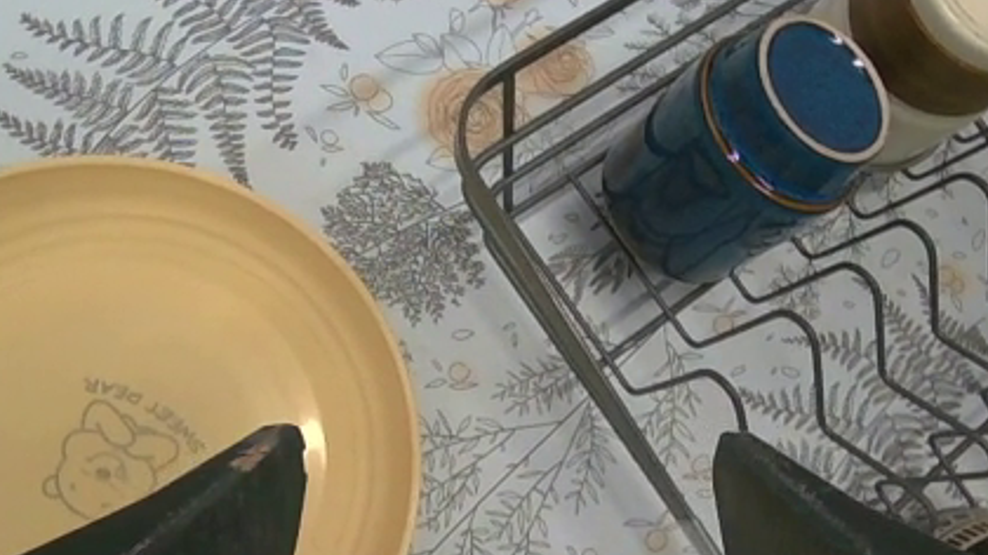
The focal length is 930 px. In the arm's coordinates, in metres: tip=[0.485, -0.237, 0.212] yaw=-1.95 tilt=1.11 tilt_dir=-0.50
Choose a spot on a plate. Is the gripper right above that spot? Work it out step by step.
Plate: pixel (67, 330)
Going straight down, the gripper lands at: (402, 500)
Error right in the picture ≈ -0.111 m
Error up in the picture ≈ 0.055 m
Picture right, in the arm's axes = (cos(yaw), sin(yaw)) = (cos(-1.95), sin(-1.95)) = (-0.370, -0.929)
Picture up, in the arm's axes = (-sin(yaw), cos(yaw)) = (0.929, -0.370)
Move = error right × picture right + error up × picture up = -0.111 × (-0.370, -0.929) + 0.055 × (0.929, -0.370) = (0.092, 0.083) m
Target = tip + move = (0.485, -0.237) + (0.092, 0.083) = (0.577, -0.154) m
Length of the move = √(0.092² + 0.083²) = 0.124 m
Lined up (within 0.02 m)? 0.124 ≥ 0.02, so no
